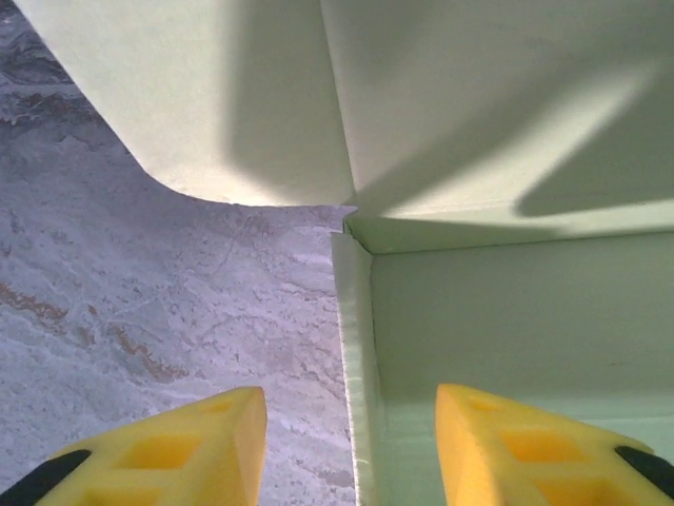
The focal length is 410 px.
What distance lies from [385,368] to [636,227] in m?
0.089

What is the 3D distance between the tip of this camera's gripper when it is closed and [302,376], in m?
0.051

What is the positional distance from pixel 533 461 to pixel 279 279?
0.320 feet

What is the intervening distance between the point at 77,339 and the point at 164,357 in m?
0.037

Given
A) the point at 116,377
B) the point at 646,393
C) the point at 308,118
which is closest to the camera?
the point at 308,118

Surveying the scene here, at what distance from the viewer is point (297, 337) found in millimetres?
143

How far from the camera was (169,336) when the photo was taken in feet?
0.491

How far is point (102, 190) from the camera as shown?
161 mm

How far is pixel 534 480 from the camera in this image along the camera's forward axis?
0.056 meters

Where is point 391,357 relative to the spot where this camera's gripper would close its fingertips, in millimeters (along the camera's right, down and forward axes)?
(15, 0, 45)

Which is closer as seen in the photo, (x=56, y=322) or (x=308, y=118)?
(x=308, y=118)

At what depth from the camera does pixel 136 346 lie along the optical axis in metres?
0.151

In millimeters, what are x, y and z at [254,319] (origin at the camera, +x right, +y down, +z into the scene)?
(-31, 23, 146)

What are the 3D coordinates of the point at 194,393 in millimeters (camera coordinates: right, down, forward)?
(-52, 50, 146)

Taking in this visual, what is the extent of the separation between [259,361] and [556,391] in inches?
3.86

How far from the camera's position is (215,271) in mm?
151

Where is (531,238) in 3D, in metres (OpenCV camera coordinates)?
(0.060, -0.005, 0.130)

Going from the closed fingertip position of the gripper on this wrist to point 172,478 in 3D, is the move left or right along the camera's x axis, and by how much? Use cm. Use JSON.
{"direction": "left", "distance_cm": 2.5}

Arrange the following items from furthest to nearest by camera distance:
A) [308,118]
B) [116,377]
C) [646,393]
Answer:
[116,377]
[646,393]
[308,118]

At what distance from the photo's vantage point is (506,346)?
0.134 m

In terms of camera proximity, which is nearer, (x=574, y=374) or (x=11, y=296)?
(x=574, y=374)

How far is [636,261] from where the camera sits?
13.2 cm

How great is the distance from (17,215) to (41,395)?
0.072m

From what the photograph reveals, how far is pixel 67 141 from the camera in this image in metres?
0.166

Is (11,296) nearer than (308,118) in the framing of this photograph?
No

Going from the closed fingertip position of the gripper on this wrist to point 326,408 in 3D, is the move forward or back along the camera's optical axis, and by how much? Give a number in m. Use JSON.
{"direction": "forward", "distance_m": 0.046}

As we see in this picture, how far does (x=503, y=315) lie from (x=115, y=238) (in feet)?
0.474
